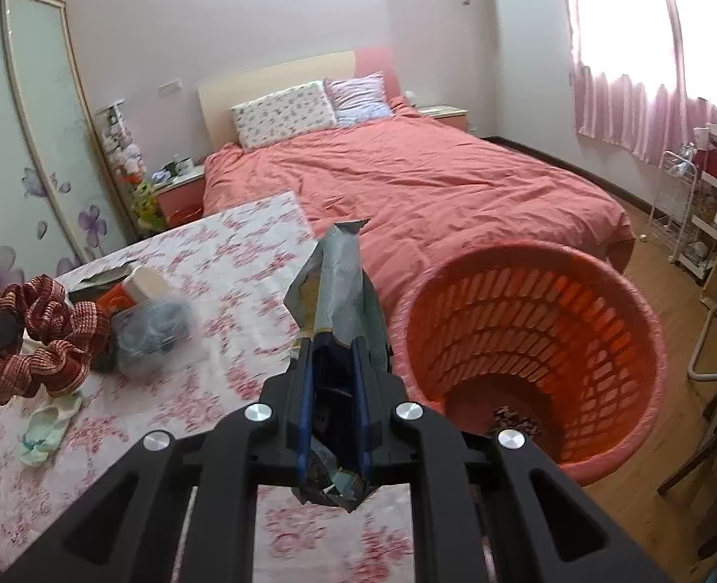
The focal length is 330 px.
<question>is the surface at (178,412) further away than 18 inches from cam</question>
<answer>No</answer>
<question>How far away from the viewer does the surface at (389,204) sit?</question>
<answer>Approx. 40.9 inches</answer>
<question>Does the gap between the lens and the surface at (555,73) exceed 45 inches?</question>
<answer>Yes</answer>
